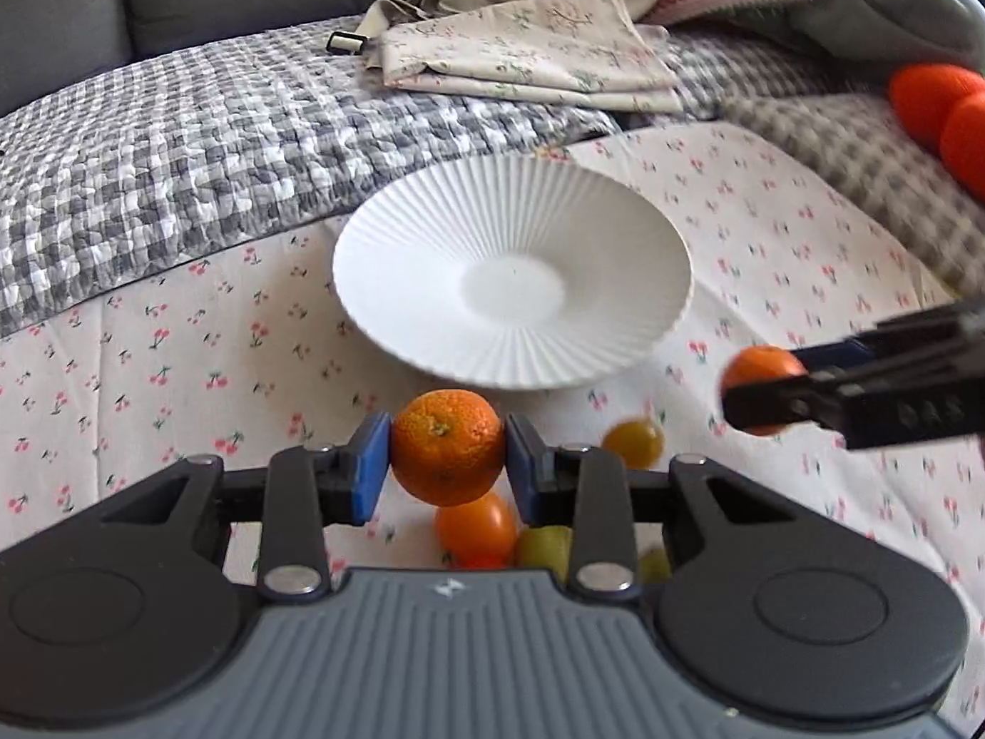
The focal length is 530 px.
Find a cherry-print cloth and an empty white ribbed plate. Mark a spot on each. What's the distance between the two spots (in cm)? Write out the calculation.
Cherry-print cloth: pixel (99, 376), depth ≈ 29.9 cm
Empty white ribbed plate: pixel (427, 276), depth ≈ 33.4 cm
Offset in the image plane ≈ 23.1 cm
Depth offset = 33.4 − 29.9 = 3.5 cm
Distance = √(offset in the image plane² + depth offset²) = √(23.1² + 3.5²) = 23.4 cm
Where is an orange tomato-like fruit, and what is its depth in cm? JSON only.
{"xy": [477, 526], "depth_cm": 20.5}
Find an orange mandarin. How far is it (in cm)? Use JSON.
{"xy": [448, 447], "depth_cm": 13.5}
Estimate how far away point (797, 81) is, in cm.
57.0
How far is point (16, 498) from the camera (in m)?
0.226
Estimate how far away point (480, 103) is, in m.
0.458
